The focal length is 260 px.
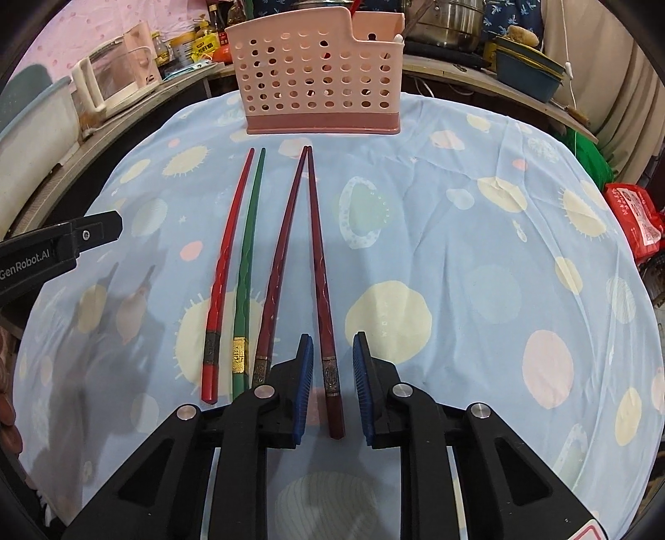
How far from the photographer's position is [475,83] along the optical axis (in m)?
0.392

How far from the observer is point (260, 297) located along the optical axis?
14.4cm

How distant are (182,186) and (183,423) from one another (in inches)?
9.29

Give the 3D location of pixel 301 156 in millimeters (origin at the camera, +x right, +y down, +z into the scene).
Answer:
(-31, -114, 220)

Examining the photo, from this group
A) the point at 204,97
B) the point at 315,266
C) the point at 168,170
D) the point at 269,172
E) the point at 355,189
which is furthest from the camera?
the point at 204,97

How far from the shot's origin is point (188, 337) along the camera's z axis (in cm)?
13.1

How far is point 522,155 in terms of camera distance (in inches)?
8.39

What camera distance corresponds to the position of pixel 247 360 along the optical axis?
0.403 ft

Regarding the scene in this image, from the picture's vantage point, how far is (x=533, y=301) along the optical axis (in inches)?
5.05

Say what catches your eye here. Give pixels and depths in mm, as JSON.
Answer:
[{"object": "green chopstick", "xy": [245, 266], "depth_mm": 153}, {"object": "pink holder", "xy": [318, 75], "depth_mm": 197}, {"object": "maroon chopstick", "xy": [318, 270], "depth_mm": 150}]

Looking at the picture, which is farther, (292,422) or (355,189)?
(355,189)

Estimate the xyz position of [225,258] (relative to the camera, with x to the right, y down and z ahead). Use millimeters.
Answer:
(-72, -14, 159)

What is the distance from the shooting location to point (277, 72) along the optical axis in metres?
0.201

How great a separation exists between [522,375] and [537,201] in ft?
0.546

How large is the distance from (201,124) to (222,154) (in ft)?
0.473

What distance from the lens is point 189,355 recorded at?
0.412ft

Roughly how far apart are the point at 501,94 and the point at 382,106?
0.468 metres

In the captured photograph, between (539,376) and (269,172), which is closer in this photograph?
(539,376)
